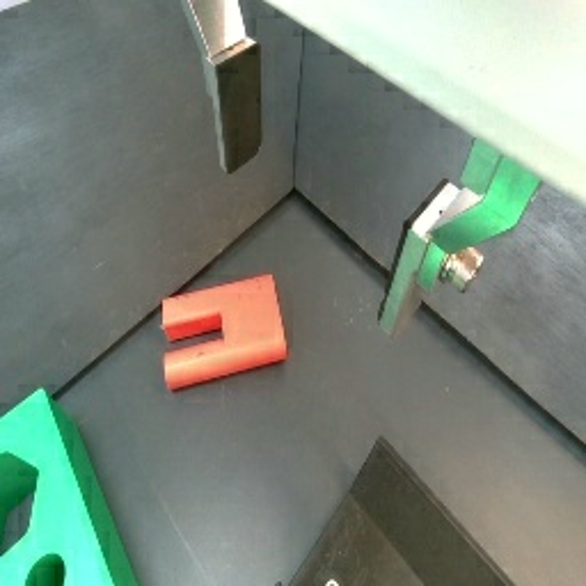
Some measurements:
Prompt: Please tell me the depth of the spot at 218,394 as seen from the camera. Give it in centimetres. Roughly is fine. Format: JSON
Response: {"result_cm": 30}

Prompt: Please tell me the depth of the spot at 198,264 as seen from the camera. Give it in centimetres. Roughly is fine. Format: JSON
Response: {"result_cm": 35}

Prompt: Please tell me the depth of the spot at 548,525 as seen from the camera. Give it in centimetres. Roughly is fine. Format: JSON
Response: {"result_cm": 26}

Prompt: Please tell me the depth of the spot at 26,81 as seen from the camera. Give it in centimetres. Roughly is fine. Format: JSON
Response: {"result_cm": 28}

